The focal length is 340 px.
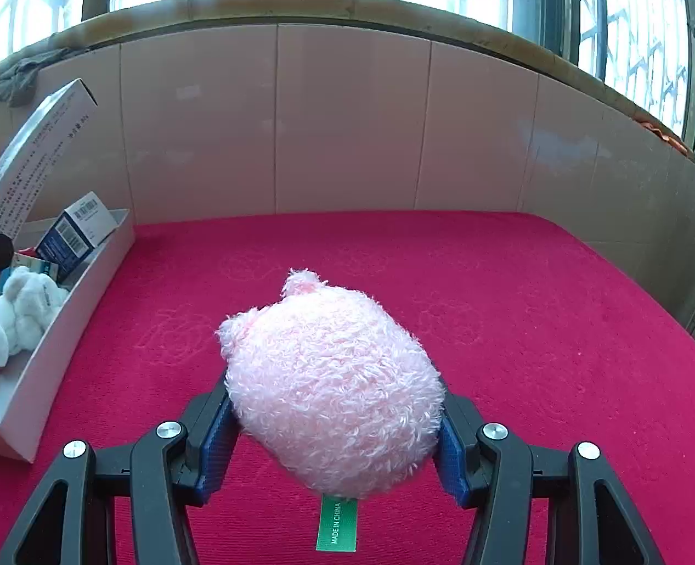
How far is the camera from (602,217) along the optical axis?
1.882ft

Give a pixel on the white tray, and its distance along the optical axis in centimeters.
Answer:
(77, 311), 20.3 centimeters

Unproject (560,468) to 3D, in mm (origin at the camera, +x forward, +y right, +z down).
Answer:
(65, 56, 48)

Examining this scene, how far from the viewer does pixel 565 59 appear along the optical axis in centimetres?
46.6

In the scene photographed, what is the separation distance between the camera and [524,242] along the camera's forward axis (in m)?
0.413

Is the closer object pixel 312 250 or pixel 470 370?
pixel 470 370

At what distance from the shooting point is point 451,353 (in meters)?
0.237

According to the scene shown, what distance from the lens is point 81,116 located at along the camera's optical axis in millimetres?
143

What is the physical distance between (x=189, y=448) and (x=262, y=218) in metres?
0.378

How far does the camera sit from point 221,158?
1.240 feet

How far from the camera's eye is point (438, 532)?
127mm

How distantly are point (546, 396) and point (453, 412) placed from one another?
0.533 ft

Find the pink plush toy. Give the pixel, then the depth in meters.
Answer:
(334, 393), 0.082 meters

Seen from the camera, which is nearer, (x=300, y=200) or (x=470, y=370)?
(x=470, y=370)

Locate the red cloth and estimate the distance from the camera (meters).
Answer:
(499, 311), 0.282 meters

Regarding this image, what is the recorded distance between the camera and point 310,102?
0.367 metres

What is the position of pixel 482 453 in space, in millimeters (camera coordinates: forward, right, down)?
(74, 35, 44)

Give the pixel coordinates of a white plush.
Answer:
(24, 311)

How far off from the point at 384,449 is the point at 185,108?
0.410m

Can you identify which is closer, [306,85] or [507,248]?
[306,85]

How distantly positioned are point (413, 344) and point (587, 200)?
661mm
